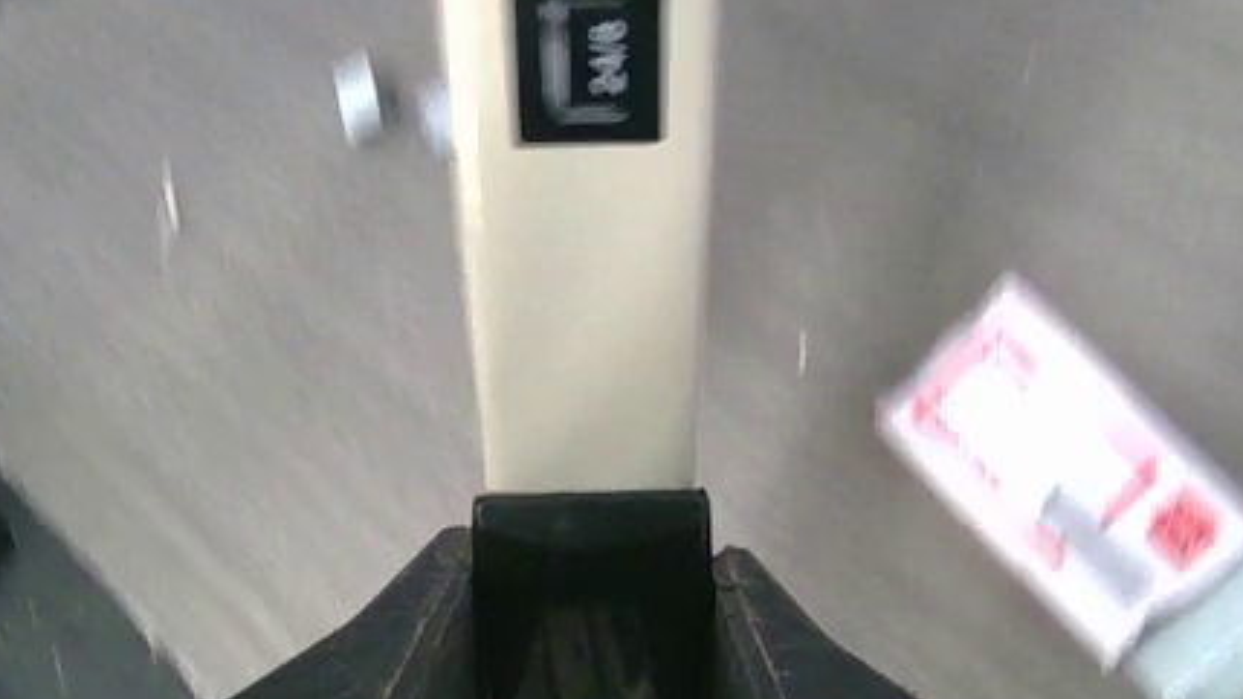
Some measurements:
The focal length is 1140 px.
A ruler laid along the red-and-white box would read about 68 millimetres.
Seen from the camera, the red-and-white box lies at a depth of 226 millimetres.
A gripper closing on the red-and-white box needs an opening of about 40 millimetres.
